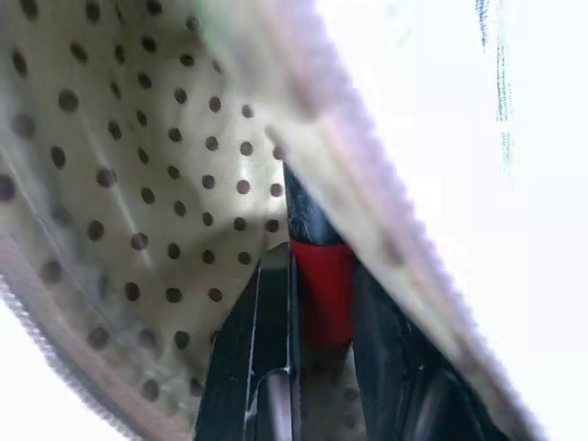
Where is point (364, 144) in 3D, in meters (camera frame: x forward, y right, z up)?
(0.064, 0.013, 0.013)

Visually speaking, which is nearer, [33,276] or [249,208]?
[33,276]

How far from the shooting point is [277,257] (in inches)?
2.92

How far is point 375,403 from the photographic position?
2.49 inches

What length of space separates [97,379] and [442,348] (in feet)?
0.199

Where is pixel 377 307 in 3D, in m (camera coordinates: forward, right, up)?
(0.065, 0.016, -0.016)

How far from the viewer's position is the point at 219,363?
5.6 cm

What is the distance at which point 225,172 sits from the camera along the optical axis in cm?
9.7

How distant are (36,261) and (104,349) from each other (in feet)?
0.061

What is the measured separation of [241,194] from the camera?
0.098 metres

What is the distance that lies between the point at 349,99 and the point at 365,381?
0.051 metres

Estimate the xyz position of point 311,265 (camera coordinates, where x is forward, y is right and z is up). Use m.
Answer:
(0.076, 0.005, -0.009)

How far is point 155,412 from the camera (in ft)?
0.217

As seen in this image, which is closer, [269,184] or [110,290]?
[110,290]

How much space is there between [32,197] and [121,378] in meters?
0.034

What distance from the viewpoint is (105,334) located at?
62 mm

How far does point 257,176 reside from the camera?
0.322 feet

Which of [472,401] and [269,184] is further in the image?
[269,184]

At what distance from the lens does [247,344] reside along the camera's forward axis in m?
0.059

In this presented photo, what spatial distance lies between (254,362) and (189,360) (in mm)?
26
